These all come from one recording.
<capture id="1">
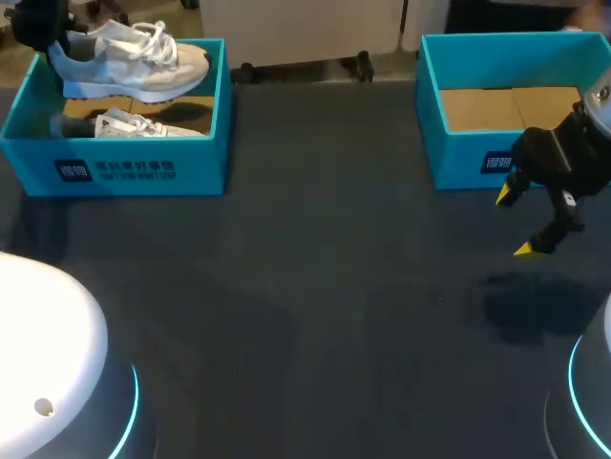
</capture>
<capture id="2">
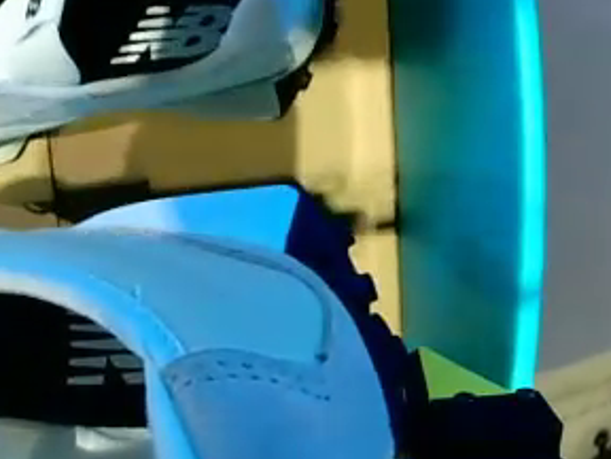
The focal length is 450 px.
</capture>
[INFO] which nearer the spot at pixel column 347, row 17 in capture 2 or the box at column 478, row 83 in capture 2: the box at column 478, row 83 in capture 2
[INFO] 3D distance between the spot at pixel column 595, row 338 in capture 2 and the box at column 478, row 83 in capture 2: 0.289 meters
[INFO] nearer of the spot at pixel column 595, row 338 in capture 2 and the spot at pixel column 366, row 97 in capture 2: the spot at pixel column 366, row 97 in capture 2
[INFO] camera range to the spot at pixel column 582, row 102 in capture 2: 0.267 meters
